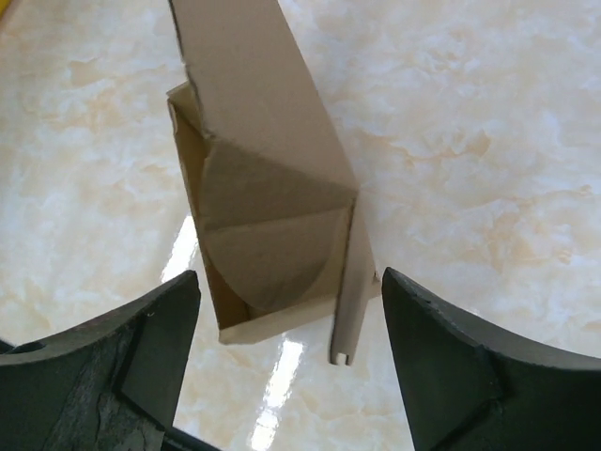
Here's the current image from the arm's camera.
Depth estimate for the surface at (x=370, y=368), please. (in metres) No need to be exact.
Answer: Roughly 0.26 metres.
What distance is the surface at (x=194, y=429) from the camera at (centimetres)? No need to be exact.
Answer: About 27 centimetres from the camera.
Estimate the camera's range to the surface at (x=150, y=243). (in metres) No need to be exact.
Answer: Maybe 0.30 metres.
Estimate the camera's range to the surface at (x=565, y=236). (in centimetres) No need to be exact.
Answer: About 26 centimetres.
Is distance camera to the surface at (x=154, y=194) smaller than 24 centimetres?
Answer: no
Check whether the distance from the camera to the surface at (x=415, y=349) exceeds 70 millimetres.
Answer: yes
